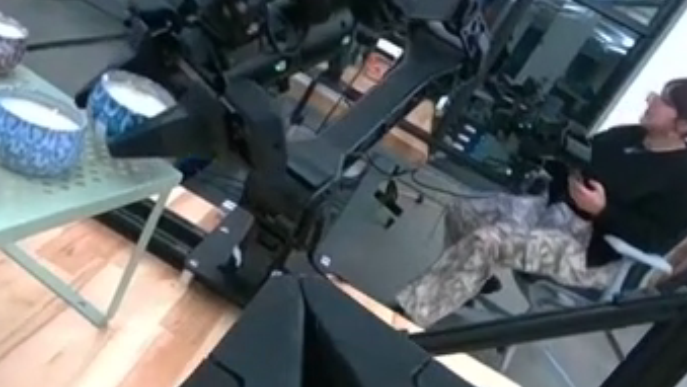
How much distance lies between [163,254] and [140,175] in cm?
26.3

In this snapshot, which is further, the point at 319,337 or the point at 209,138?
the point at 209,138

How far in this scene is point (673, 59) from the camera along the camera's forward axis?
4.269m

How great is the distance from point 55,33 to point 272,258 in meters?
3.590

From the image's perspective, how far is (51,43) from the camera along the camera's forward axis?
11.758 ft

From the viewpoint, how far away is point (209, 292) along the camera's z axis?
2.434ft

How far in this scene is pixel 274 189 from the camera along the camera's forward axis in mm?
632

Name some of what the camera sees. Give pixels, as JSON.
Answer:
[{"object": "person sits", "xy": [623, 191]}]

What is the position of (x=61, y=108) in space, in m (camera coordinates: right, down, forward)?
(-0.205, -0.062, 0.453)

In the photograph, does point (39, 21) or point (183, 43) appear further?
point (39, 21)

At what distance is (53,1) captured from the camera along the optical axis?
435.1 centimetres

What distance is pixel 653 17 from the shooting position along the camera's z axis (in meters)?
4.059

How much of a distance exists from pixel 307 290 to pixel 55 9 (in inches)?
186.12

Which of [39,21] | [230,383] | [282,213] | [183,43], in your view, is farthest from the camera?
[39,21]

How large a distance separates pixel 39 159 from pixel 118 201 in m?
0.069

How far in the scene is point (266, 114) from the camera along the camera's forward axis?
51.7 cm

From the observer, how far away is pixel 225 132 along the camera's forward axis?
0.507 metres

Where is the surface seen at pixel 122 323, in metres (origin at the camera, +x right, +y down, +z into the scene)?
(-0.217, 0.128, 0.619)
